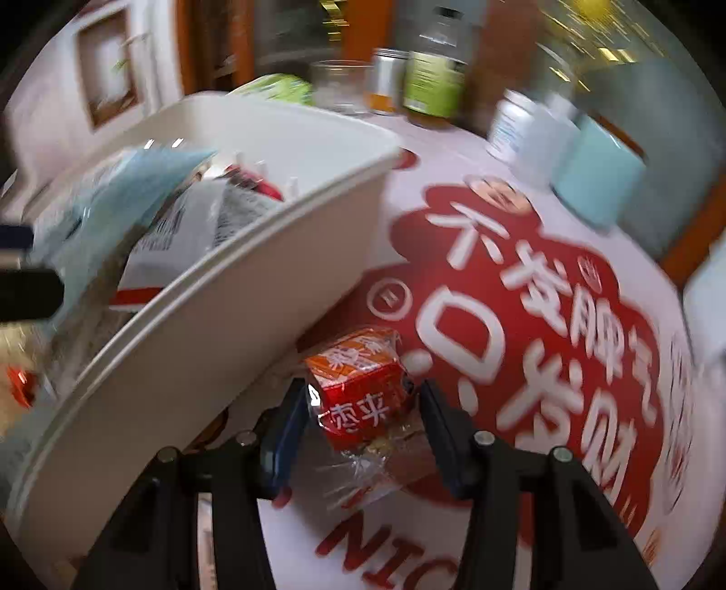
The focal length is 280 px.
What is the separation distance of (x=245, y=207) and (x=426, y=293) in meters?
0.122

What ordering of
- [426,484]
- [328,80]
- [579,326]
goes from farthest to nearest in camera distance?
[328,80] > [579,326] > [426,484]

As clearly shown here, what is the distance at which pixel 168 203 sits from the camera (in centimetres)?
11.8

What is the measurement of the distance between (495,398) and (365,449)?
8.0cm

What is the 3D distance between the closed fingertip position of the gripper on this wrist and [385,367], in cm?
2.9

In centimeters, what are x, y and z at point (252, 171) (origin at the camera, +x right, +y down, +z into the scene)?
(-9.1, -11.5, 19.3)

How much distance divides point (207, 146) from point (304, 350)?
9.25 inches

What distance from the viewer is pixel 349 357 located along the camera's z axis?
0.365ft

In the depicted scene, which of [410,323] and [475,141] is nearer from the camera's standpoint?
[410,323]

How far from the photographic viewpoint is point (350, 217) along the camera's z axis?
0.101 meters

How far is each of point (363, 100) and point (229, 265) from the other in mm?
399

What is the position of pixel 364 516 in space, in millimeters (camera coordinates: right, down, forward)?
(0, 94, 103)

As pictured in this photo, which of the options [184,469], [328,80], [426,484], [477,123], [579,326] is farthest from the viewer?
[477,123]

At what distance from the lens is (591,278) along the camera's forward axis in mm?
202

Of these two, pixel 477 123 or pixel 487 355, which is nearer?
pixel 487 355

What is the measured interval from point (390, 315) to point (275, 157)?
134 mm

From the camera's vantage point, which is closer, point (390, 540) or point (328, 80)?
point (390, 540)

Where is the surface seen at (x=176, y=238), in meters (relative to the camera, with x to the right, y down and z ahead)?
(-0.087, -0.034, 0.105)

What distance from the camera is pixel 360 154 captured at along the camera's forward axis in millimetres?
122

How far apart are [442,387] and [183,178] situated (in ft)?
0.619

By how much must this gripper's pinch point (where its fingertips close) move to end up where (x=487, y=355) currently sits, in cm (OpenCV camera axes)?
(7.2, -1.1, 2.3)

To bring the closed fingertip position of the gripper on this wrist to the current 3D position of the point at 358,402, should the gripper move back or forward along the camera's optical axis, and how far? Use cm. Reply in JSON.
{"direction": "back", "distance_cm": 2.7}

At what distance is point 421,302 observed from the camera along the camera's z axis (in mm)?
167

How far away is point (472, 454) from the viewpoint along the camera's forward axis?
72 mm

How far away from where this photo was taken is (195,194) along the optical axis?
0.394 ft

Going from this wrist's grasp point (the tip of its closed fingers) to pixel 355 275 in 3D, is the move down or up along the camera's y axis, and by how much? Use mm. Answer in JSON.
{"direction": "up", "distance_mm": 57}

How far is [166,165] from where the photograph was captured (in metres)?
0.115
